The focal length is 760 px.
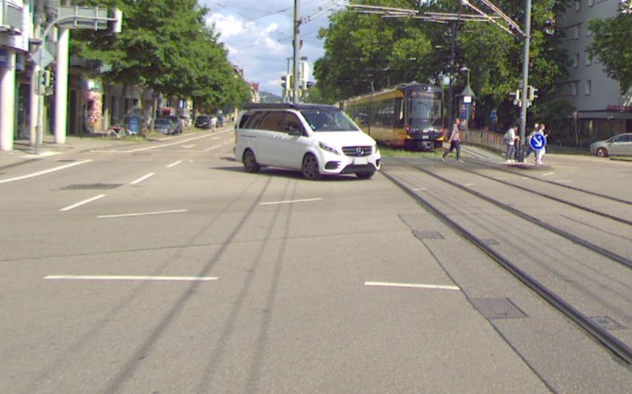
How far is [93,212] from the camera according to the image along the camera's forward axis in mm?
12716

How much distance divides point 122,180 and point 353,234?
11420 mm

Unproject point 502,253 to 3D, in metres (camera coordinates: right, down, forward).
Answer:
(2.16, 0.63, 8.65)

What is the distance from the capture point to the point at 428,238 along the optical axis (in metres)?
9.87

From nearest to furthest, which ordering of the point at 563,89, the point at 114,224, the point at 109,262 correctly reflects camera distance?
the point at 109,262 → the point at 114,224 → the point at 563,89

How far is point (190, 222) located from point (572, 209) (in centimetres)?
665

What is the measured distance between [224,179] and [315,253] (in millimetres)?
11807

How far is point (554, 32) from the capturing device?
235ft

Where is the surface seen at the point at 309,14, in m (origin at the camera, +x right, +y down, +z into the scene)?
(-0.22, -7.03, 30.26)

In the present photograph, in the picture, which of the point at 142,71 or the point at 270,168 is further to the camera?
the point at 142,71

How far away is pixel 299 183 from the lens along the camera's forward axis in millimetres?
18301

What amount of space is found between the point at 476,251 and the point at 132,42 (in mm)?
40889

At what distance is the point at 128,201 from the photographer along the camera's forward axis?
14.6m

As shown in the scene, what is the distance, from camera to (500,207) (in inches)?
532

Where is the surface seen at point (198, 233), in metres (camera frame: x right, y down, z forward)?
(-1.47, 0.44, 10.15)

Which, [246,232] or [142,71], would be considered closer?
[246,232]

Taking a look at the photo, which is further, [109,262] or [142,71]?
[142,71]

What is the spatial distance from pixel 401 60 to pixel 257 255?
69.0 m

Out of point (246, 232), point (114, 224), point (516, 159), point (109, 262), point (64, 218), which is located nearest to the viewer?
point (109, 262)

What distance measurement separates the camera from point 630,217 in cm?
1239

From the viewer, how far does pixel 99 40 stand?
49482 mm

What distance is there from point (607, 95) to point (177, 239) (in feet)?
207

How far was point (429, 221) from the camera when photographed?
1148 cm
